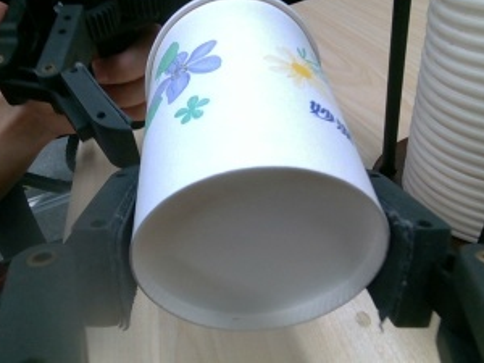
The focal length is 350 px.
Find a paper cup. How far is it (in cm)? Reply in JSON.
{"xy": [262, 237], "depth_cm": 6.5}
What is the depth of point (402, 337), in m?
0.141
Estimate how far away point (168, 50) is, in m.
0.091
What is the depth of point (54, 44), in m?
0.139
